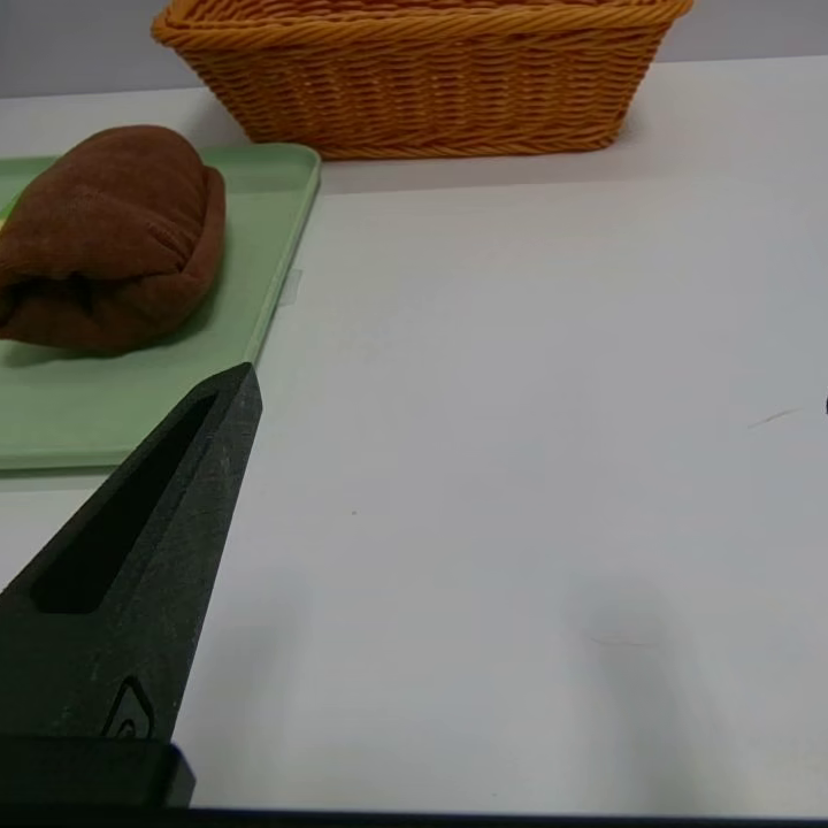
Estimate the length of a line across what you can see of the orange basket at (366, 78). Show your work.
Physical size: about 24.3 cm
Edge pixels: (202, 79), (642, 79)
Size in pixels = 642 - 202 = 440 px
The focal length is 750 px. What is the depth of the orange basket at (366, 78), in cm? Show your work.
Distance = focal length * physical size / size in pixels = 750 * 24.3 / 440 = 41.4 cm
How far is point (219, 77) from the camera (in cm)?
40.8
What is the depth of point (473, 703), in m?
0.20
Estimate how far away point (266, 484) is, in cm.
25.8
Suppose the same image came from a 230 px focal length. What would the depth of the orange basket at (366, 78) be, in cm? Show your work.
Distance = focal length * physical size / size in pixels = 230 * 24.3 / 440 = 12.7 cm
